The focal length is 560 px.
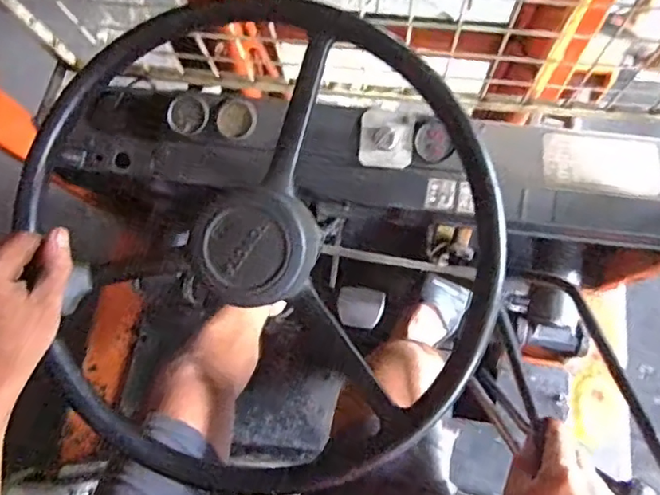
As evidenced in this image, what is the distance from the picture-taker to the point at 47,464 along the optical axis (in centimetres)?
85.6

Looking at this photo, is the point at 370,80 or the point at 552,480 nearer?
the point at 552,480

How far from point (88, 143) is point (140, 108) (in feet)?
0.280

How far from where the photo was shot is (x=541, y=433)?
0.500m

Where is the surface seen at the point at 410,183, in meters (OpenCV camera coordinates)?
(0.107, -0.085, 0.746)

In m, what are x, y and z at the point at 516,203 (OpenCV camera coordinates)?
(0.241, -0.057, 0.734)

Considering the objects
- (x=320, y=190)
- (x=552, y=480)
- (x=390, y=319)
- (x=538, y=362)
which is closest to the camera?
(x=552, y=480)

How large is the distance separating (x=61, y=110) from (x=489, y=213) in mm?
362

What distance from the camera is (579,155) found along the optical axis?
2.450 feet

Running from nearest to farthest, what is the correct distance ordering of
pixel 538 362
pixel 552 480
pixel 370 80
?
pixel 552 480 → pixel 370 80 → pixel 538 362

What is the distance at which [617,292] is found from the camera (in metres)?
1.081

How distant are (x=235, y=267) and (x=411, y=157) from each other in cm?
35.3

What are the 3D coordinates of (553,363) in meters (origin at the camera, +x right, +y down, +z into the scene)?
(0.411, 0.212, 1.057)

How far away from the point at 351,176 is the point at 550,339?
475 millimetres

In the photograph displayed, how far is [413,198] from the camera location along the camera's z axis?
753 millimetres

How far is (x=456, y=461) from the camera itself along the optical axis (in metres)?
1.026

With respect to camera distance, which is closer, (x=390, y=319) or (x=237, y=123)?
(x=237, y=123)

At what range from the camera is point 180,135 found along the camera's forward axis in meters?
0.759

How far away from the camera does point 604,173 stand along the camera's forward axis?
28.95 inches

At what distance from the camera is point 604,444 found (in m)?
0.987

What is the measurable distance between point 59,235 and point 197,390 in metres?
0.306

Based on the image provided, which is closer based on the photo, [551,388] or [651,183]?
[651,183]

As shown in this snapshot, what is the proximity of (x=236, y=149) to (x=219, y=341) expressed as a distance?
0.270 m
